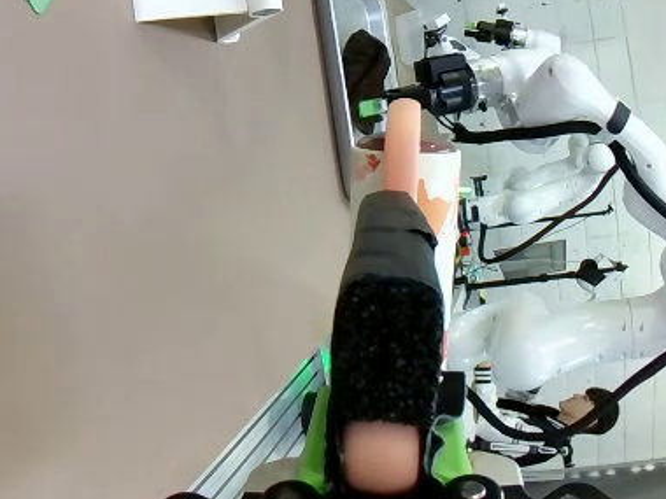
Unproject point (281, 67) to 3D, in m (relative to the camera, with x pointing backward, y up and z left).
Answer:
(-0.685, 0.202, 0.058)

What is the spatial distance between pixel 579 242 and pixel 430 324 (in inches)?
150.26

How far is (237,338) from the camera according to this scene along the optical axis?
0.539m

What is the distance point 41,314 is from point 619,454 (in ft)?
14.688

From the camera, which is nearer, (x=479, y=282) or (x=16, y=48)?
(x=16, y=48)

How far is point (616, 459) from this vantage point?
13.118 feet

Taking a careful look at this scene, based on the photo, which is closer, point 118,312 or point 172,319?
point 118,312

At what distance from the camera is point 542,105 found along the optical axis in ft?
2.841

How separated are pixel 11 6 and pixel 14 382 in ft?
0.672

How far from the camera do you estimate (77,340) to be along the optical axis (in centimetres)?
34.8

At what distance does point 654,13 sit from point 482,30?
6.524ft

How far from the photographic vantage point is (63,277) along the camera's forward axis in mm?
342

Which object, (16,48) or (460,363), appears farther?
(460,363)

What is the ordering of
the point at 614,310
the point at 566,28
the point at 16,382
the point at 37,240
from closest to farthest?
the point at 16,382 → the point at 37,240 → the point at 614,310 → the point at 566,28

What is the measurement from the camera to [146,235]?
0.425 metres

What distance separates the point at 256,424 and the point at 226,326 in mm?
99

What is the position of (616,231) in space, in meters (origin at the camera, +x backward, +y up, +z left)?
(-3.567, 0.091, -1.697)

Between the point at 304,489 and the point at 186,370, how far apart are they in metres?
0.373

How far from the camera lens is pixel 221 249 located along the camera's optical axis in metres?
0.525

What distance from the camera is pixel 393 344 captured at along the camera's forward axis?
3.92 inches

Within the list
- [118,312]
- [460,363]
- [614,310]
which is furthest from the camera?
[460,363]

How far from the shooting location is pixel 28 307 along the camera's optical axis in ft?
1.025

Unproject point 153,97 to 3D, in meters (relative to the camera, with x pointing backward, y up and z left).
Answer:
(-0.444, 0.110, 0.132)
